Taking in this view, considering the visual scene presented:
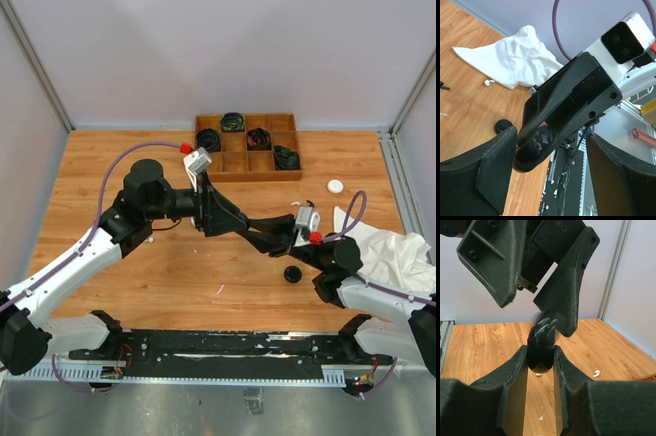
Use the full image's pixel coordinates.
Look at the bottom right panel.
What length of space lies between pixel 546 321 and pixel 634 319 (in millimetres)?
741

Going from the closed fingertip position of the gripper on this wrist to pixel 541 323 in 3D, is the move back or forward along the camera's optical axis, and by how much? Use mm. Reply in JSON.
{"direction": "back", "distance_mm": 18}

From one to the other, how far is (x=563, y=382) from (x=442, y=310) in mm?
764

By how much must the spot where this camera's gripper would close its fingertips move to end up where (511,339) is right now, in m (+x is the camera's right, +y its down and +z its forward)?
(-0.132, 0.025, 0.512)

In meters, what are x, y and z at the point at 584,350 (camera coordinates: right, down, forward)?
(0.138, 0.084, 0.657)

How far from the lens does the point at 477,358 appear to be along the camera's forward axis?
54.1cm

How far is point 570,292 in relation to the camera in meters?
0.16

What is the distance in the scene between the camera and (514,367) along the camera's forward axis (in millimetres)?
95

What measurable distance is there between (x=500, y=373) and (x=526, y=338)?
0.60 metres

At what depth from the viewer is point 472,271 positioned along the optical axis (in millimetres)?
135

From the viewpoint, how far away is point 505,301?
105 millimetres

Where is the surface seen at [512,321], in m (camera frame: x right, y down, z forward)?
(-0.167, -0.030, 0.818)

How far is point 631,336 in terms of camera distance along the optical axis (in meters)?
0.79

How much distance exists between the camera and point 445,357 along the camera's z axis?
1.741 ft

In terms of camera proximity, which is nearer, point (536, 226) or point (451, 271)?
point (536, 226)

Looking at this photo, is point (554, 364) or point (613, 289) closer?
point (554, 364)

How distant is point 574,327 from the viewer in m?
0.15

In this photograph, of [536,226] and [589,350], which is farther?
[589,350]

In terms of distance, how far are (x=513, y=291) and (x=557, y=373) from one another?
54 millimetres

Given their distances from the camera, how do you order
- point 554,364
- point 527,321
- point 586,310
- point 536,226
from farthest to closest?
point 586,310
point 527,321
point 536,226
point 554,364

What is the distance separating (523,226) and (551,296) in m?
0.07

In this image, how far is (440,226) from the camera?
0.22m

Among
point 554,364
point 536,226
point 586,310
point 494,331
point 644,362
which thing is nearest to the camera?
point 554,364

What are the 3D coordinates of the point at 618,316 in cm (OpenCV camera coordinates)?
(34.7, -5.8, 85.3)

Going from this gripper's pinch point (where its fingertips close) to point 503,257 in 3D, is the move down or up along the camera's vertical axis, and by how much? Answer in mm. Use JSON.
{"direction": "up", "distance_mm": 67}

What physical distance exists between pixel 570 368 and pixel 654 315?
70.9 cm

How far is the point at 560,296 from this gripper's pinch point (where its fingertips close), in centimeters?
5.6
